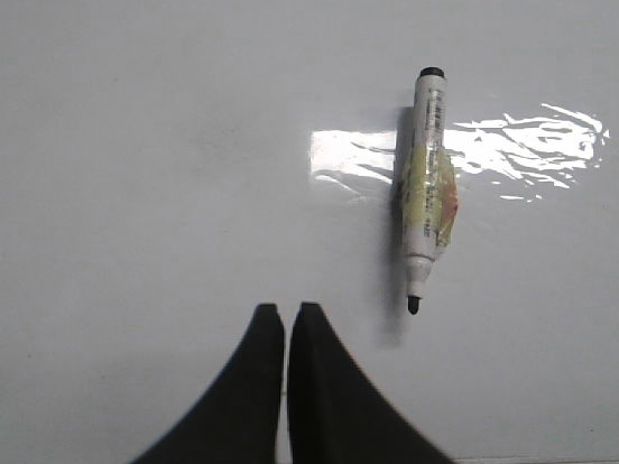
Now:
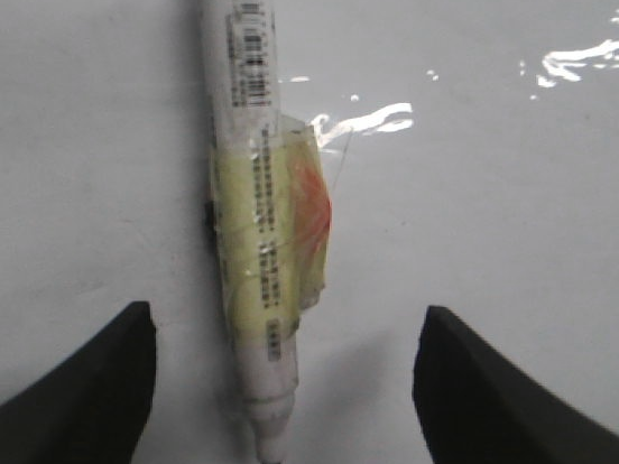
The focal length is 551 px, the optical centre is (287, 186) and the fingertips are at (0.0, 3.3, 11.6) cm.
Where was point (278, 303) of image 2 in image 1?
[431, 212]
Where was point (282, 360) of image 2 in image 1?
[429, 238]
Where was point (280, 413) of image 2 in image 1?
[425, 266]
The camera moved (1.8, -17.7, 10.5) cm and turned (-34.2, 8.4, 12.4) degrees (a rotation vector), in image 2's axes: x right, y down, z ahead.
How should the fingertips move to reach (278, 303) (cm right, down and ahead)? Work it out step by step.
Match in image 1: (431, 212)
Lens distortion: small
Corrected for the turn = (431, 212) rotated by (34.2, -8.4, -12.4) degrees = (326, -175)
Parallax in y = -175 - 303 = -478 px
Pixels from centre = -175 - 186 = -361 px
Depth = (focal length · move down - pixels from centre · move ahead) / parallax = (551 · (-17.7) - (-361) · 10.5) / (-478) = (-9752.7 - (-3790.5)) / (-478) = -5962.2 / (-478) = 12.5 cm
Right of the camera = (x - centre x) · depth / focal length = (278 - 287) · 12.5 / 551 = -0.2 cm
Down from the camera = (y - centre y) · depth / focal length = (303 - 186) · 12.5 / 551 = 2.7 cm
From the fingertips = (right, down, depth) - fingertips = (-0.2, 2.7, 12.5) - (0.0, 3.3, 11.6) = (-0.2, -0.6, 0.9) cm
Would the fingertips close on that exact spot? maybe
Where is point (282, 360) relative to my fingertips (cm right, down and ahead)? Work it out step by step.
Match in image 1: (429, 238)
Lens distortion: small
Corrected for the turn = (429, 238) rotated by (34.2, -8.4, -12.4) degrees = (327, -140)
Parallax in y = -140 - 360 = -500 px
Pixels from centre = -140 - 186 = -326 px
Depth = (focal length · move down - pixels from centre · move ahead) / parallax = (551 · (-17.7) - (-326) · 10.5) / (-500) = (-9752.7 - (-3423)) / (-500) = -6329.7 / (-500) = 12.7 cm
Right of the camera = (x - centre x) · depth / focal length = (282 - 287) · 12.7 / 551 = -0.1 cm
Down from the camera = (y - centre y) · depth / focal length = (360 - 186) · 12.7 / 551 = 4.0 cm
From the fingertips = (right, down, depth) - fingertips = (-0.1, 4.0, 12.7) - (0.0, 3.3, 11.6) = (-0.1, 0.7, 1.1) cm
Would the fingertips close on that exact spot? maybe
